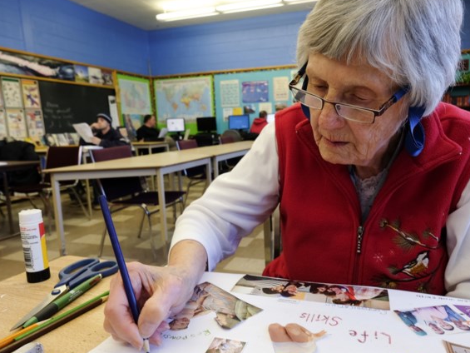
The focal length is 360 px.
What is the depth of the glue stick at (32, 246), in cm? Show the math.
Edges: (29, 209), (40, 282)
Actual size parallel to the image plane: about 14.9 cm
Apparent size = sqrt((40 - 29)^2 + (282 - 209)^2) = 74 px
Distance from the camera = focal length * actual size / apparent size = 360 * 14.9 / 74 = 72.5 cm
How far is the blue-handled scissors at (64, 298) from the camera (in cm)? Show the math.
Edges: (11, 330), (111, 260)
Actual size parallel to the image plane: about 24.1 cm
Apparent size = sqrt((111 - 11)^2 + (330 - 260)^2) = 122 px
Distance from the camera = focal length * actual size / apparent size = 360 * 24.1 / 122 = 71.1 cm
